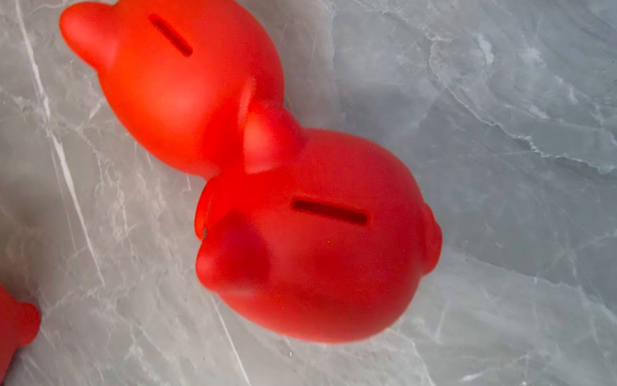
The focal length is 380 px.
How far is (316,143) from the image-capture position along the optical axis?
172mm

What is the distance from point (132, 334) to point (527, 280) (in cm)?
25.4

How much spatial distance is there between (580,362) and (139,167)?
1.019ft

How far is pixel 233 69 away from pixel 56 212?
189mm

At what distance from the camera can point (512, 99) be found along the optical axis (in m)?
0.276

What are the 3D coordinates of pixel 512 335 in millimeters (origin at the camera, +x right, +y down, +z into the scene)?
(119, 78, 226)

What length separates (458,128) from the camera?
0.894 ft

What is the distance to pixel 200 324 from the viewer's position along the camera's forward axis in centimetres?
24.3

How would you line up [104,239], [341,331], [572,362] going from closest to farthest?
[341,331], [572,362], [104,239]

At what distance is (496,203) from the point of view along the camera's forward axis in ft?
0.829

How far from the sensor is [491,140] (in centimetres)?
26.7

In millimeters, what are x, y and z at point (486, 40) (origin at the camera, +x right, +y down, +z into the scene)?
(131, -105, 294)

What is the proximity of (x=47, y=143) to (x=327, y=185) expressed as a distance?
26.5 cm

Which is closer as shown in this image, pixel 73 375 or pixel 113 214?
pixel 73 375

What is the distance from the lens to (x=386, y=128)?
27.7 cm

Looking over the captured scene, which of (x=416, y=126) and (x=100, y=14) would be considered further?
(x=416, y=126)

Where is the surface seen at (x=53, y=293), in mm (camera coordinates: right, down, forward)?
(-183, 67, 258)

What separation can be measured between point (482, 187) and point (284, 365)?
6.60 inches

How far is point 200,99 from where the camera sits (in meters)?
0.195

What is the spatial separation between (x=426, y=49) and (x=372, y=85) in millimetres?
49

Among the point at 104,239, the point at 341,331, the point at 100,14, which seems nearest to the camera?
the point at 341,331

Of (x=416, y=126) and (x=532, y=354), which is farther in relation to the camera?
(x=416, y=126)

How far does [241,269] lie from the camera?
147 millimetres
